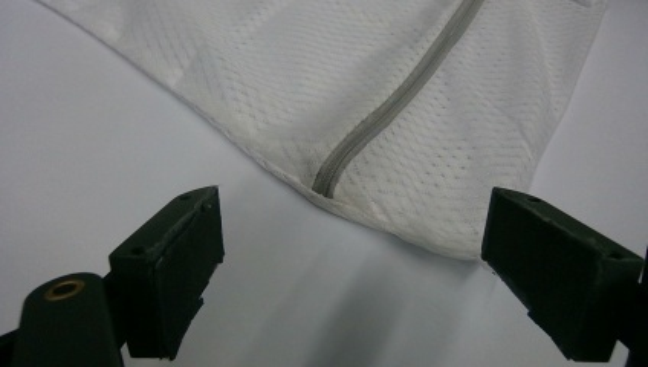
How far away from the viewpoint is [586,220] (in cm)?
16.3

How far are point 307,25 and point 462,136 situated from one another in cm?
12.8

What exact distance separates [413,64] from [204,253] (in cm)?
17.4

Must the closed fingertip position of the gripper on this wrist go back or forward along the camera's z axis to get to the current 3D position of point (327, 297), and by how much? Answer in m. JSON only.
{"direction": "forward", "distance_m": 0.029}

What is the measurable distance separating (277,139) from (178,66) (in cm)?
8.6

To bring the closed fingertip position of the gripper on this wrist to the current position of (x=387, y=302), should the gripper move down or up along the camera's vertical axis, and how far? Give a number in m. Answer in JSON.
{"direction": "down", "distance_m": 0.043}

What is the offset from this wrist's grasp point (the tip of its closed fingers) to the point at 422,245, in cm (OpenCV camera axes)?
(3.6, 2.1, 4.1)

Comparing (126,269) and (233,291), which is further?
(233,291)

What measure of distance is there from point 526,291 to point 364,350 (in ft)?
0.240

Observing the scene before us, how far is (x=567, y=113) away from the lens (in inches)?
7.73

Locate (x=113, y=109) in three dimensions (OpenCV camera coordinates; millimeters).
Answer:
(-121, -43, 190)

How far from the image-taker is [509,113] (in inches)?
7.52

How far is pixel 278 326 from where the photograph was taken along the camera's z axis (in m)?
0.136

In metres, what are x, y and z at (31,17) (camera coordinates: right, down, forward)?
(-0.201, -0.114, 0.226)

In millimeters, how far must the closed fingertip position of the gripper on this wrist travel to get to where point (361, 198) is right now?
50

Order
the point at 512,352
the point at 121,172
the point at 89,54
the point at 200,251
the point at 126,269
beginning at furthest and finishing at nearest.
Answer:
the point at 89,54
the point at 121,172
the point at 512,352
the point at 200,251
the point at 126,269

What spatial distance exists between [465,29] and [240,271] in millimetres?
217

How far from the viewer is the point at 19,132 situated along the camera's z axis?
7.11 inches

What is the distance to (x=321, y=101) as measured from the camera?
19.1cm

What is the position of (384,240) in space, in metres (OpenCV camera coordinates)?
(0.028, 0.027, 0.155)

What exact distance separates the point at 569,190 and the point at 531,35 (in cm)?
12.2

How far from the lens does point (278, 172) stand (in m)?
0.171

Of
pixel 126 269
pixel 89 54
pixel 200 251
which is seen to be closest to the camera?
pixel 126 269

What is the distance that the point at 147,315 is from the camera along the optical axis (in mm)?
65

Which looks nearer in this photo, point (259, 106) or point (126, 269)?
point (126, 269)

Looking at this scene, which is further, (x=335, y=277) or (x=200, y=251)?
(x=335, y=277)

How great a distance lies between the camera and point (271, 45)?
0.710ft
